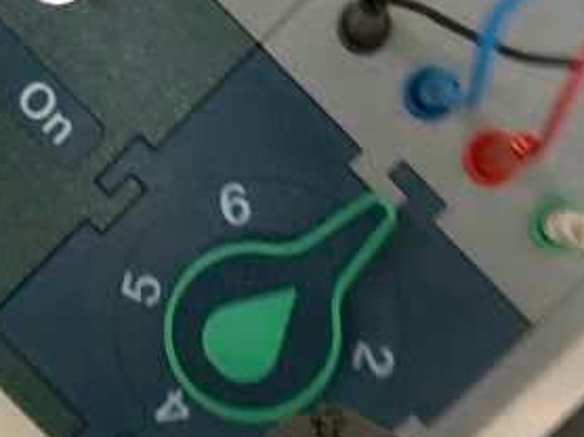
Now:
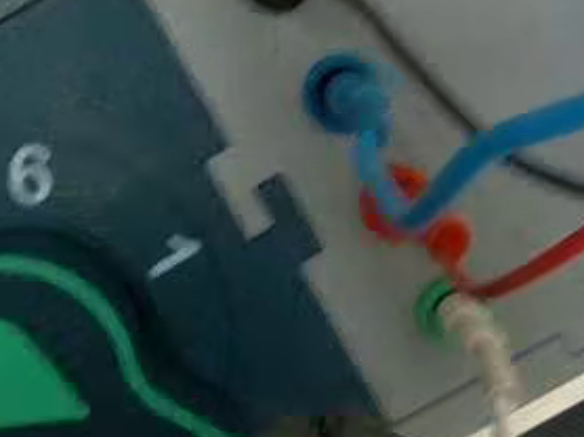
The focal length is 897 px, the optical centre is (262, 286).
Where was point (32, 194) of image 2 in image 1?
[239, 216]
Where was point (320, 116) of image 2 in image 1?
[419, 112]
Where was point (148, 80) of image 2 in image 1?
[297, 121]
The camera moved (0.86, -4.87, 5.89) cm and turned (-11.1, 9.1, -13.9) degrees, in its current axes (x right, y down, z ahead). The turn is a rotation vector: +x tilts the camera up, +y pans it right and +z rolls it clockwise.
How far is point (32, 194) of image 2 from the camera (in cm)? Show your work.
Match in image 1: (239, 216)
Lens distortion: small
Corrected for the turn = (239, 216) rotated by (11.1, -9.1, 13.9) degrees = (133, 13)
Parallax in y = 13 − 194 = -181 px
Pixels from centre = 13 − 286 = -273 px
Depth = (focal length × move down − pixels from centre × move ahead) / parallax = (897 × (-4.87) − (-273) × 5.89) / (-181) = (-4368.39 − (-1607.97)) / (-181) = -2760.42 / (-181) = 15.3 cm
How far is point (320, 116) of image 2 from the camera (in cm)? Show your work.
Match in image 1: (419, 112)
Lens distortion: small
Corrected for the turn = (419, 112) rotated by (11.1, -9.1, 13.9) degrees = (340, -43)
Parallax in y = -43 − 116 = -159 px
Pixels from centre = -43 − 286 = -329 px
Depth = (focal length × move down − pixels from centre × move ahead) / parallax = (897 × (-4.87) − (-329) × 5.89) / (-159) = (-4368.39 − (-1937.81)) / (-159) = -2430.58 / (-159) = 15.3 cm
